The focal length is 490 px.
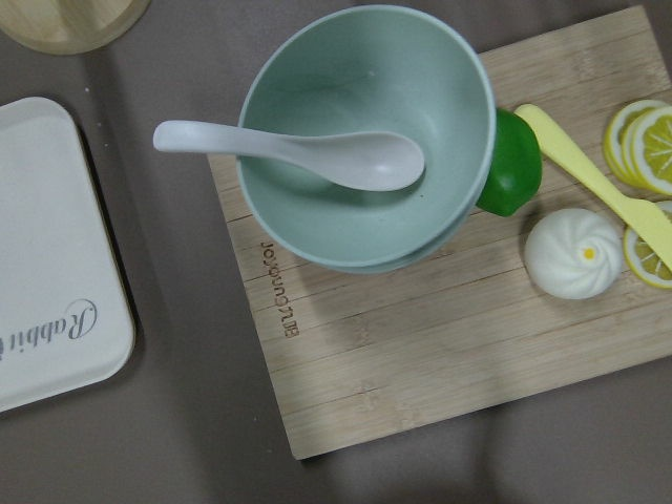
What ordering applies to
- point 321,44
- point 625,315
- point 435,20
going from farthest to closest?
point 625,315
point 321,44
point 435,20

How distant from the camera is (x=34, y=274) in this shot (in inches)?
14.69

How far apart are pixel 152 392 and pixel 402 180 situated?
0.798 feet

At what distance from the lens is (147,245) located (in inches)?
14.52

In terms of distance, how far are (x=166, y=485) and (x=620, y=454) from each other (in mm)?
327

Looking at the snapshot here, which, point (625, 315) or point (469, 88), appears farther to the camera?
point (625, 315)

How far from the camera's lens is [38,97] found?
0.377 meters

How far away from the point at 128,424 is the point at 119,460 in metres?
0.027

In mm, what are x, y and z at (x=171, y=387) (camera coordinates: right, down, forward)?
(-123, 103, 362)

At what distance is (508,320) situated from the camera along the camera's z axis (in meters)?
0.341

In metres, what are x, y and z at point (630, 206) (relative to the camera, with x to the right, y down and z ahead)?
(0.200, -0.030, 0.331)

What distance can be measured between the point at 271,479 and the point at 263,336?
0.346ft

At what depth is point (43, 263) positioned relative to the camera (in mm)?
373

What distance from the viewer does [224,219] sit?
1.200 ft

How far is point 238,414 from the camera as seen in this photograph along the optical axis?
1.174 ft

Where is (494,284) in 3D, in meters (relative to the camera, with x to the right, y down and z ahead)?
(0.111, 0.024, 0.342)

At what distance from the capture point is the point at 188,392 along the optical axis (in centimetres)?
36.1

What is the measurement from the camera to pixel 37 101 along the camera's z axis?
1.233ft

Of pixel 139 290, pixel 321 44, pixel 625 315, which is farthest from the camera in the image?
pixel 139 290

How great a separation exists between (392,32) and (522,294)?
0.645 feet

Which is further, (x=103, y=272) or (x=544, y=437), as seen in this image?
(x=103, y=272)

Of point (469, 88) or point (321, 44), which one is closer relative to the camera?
point (469, 88)

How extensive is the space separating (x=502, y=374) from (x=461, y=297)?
6.0cm
